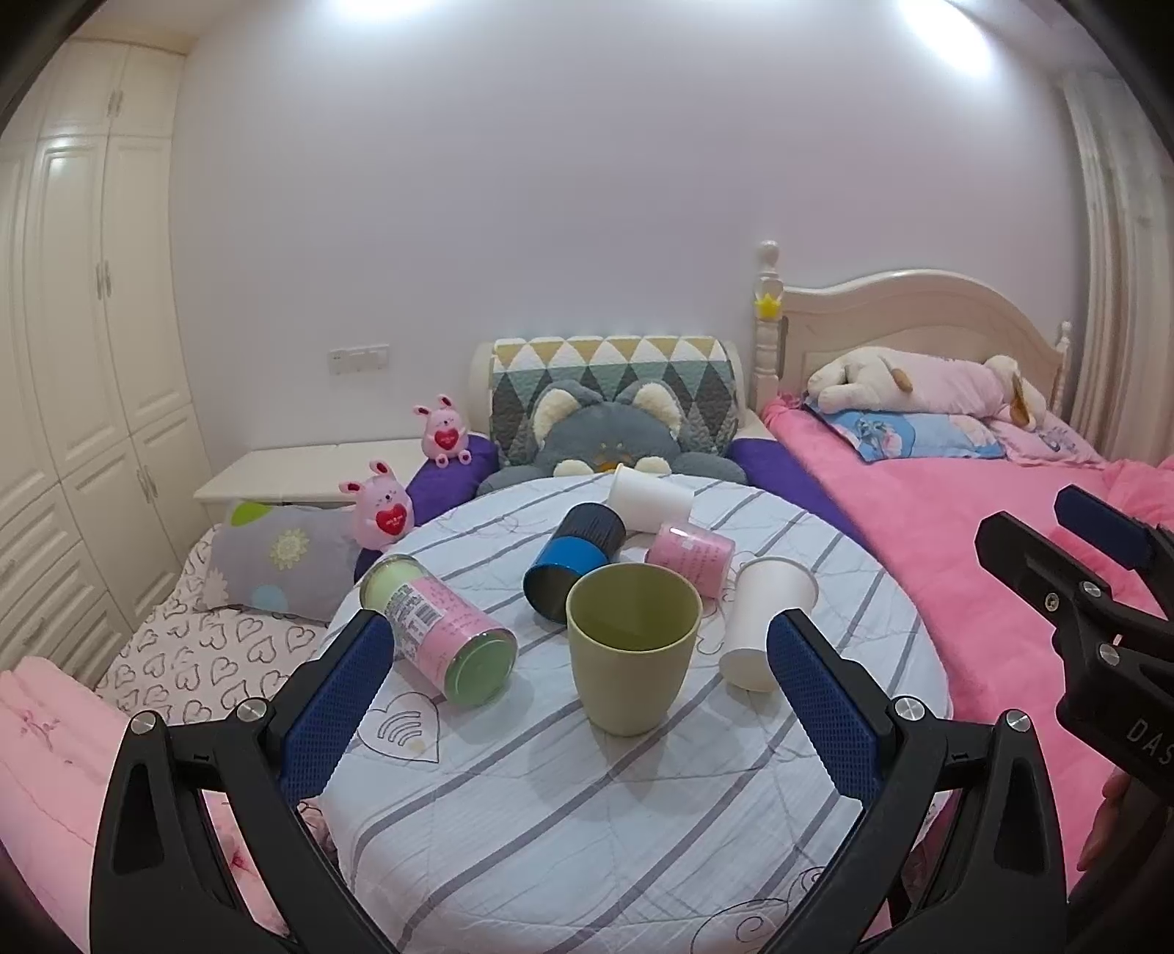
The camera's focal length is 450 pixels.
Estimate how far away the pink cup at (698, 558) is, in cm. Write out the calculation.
Physical size ≈ 6.9 cm
Edge pixels: (656, 537), (727, 573)
Size in the image = √((727 - 656)² + (573 - 537)²) = 80 px
Distance = focal length · physical size / size in the image = 450 · 6.9 / 80 = 38.8 cm
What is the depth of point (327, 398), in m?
1.398
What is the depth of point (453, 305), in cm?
124.7
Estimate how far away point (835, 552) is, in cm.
43.0
